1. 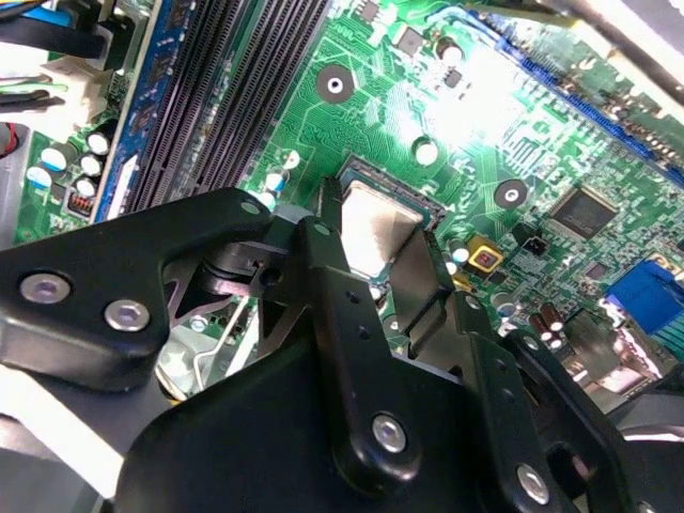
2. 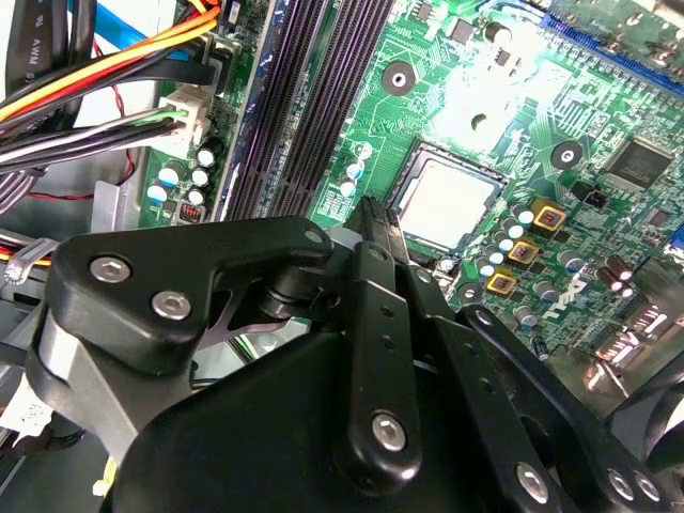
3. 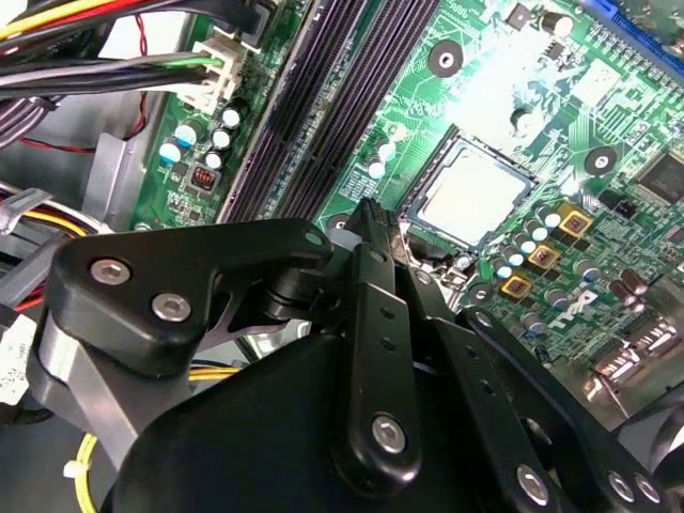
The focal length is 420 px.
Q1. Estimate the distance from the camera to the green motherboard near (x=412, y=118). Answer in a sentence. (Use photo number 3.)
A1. The camera is 158 mm from the green motherboard near (x=412, y=118).

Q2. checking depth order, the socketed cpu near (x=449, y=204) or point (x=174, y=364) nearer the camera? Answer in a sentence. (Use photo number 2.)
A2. Point (x=174, y=364) is in front.

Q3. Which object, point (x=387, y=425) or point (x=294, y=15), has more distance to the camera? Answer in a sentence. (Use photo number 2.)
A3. The more distant is point (x=294, y=15).

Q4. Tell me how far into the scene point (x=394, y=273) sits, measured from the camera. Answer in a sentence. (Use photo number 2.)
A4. That's 126 mm.

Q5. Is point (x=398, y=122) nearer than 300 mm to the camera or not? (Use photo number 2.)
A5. Yes

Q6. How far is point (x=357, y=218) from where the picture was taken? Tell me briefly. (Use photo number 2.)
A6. Approximately 155 mm.

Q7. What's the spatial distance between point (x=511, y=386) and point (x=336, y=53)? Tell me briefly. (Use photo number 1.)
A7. Best guess: 106 mm.

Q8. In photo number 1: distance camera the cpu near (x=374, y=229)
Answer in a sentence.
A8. That's 157 mm.

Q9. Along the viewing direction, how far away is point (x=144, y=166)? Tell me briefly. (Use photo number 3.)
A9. Estimated at 174 mm.

